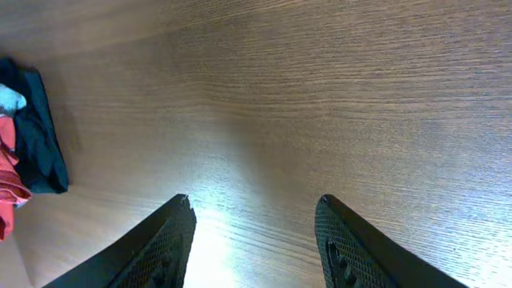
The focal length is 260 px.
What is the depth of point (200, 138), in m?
0.333
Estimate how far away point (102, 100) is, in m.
0.411
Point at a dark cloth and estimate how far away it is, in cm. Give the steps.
Position in the image: (42, 170)
Edges: (14, 64), (46, 192)
Size in pixels = √((46 − 14)² + (192 − 64)²) = 132 px
Real size ≈ 26.0 cm
Distance from the camera = focal length × real size ÷ size in pixels = 260 × 26.0 ÷ 132 = 51.2 cm
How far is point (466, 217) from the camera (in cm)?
21.7
